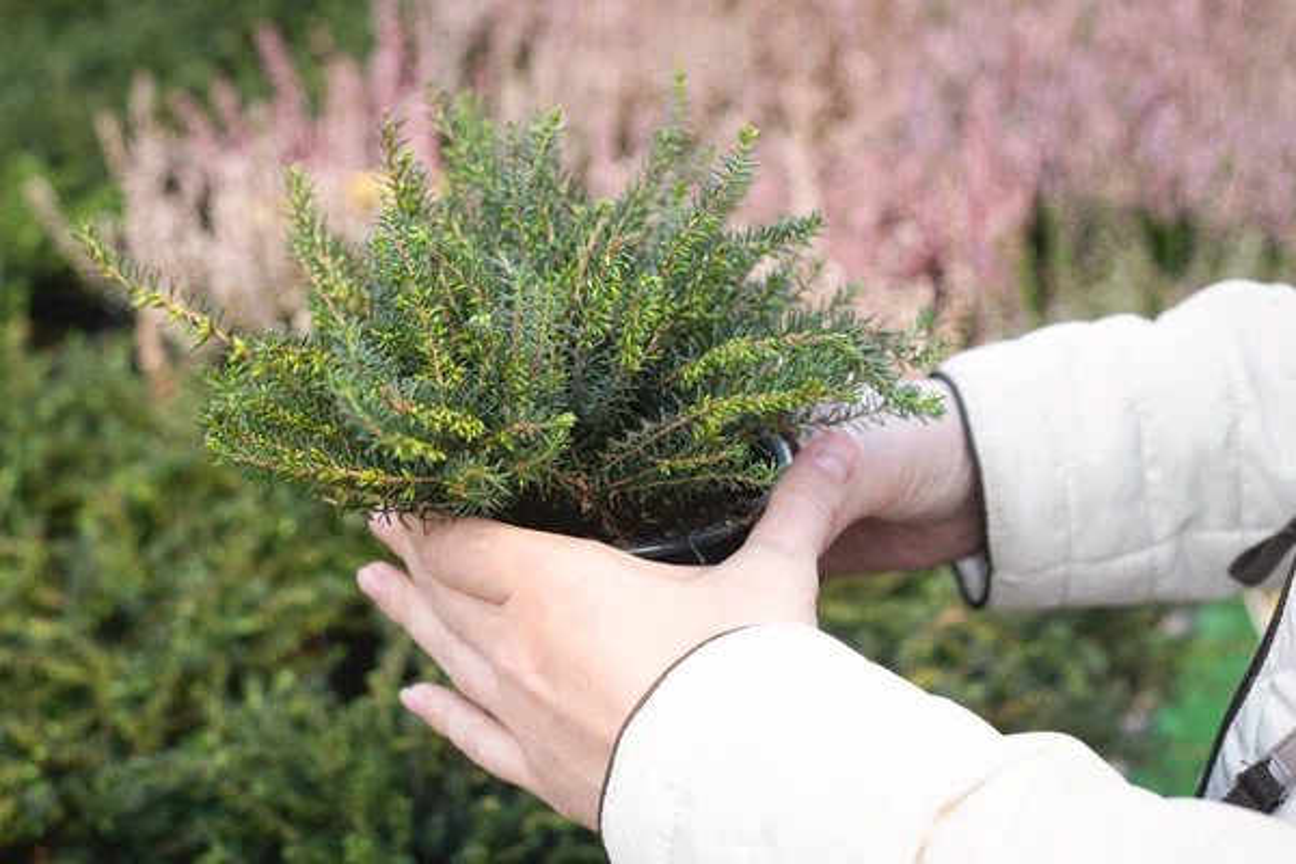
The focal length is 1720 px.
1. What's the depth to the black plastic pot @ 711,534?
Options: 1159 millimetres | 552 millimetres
552 millimetres
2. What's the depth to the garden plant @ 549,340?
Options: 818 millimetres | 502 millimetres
502 millimetres
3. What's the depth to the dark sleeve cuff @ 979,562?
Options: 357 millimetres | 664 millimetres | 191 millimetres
664 millimetres
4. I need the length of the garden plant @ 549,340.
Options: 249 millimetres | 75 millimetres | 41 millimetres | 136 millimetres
249 millimetres
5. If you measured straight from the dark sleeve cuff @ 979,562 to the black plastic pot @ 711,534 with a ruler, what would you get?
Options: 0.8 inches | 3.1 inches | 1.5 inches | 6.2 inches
6.2 inches
